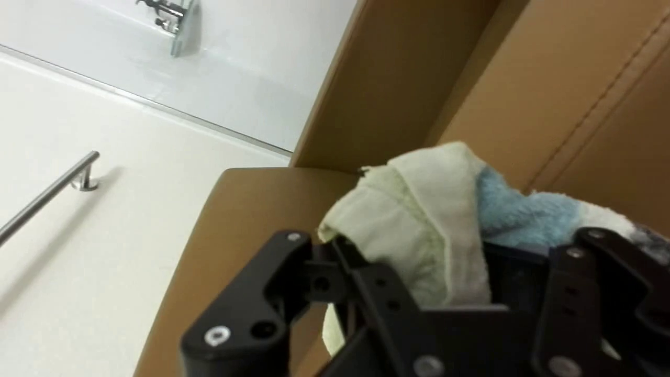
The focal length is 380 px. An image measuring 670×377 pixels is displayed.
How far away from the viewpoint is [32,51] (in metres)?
1.259

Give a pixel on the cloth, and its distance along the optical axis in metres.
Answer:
[398, 214], 0.127 metres

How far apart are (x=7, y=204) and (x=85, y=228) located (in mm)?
165

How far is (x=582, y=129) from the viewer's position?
0.511ft

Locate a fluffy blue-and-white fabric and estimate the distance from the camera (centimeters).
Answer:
(529, 214), 13.3 centimeters

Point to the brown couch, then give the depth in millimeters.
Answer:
[256,214], 682 millimeters

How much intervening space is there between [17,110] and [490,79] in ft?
4.206

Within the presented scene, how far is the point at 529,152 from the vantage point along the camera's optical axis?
0.567 feet

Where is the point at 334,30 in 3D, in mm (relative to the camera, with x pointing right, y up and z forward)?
(-16, 720, 1733)

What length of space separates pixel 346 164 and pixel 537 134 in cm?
71.6

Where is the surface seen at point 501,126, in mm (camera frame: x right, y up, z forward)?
(84, 32, 198)

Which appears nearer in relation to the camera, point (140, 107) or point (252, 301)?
point (252, 301)

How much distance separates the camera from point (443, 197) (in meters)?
0.125

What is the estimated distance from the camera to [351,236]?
0.125 metres

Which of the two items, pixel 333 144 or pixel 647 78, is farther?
pixel 333 144

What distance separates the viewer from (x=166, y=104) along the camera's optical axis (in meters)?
1.315

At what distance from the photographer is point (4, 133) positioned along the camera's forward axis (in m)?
0.984

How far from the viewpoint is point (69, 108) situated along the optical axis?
3.713ft

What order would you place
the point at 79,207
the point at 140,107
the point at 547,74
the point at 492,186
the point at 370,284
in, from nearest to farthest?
1. the point at 370,284
2. the point at 492,186
3. the point at 547,74
4. the point at 79,207
5. the point at 140,107

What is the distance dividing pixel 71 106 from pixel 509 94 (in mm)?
1305
